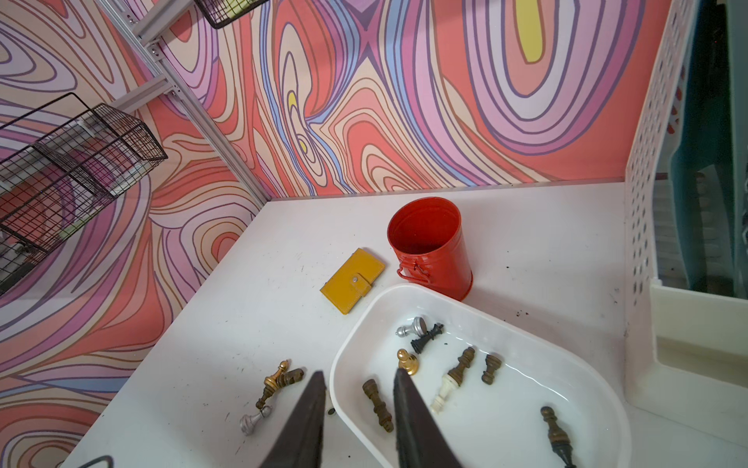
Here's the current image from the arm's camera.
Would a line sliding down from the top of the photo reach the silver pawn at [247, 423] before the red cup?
no
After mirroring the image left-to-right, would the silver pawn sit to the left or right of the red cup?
right
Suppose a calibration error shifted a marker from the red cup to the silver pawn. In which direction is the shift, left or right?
left
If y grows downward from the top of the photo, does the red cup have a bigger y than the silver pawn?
no
